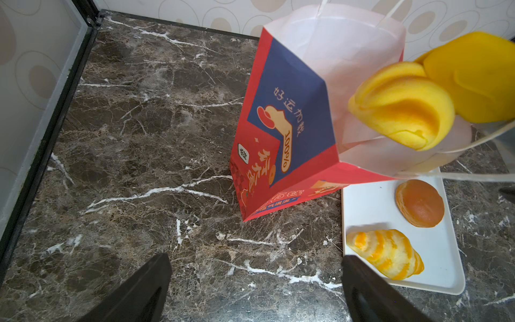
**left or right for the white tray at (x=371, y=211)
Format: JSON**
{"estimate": "right"}

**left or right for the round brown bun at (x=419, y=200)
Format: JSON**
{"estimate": "right"}

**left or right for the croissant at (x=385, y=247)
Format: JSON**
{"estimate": "right"}

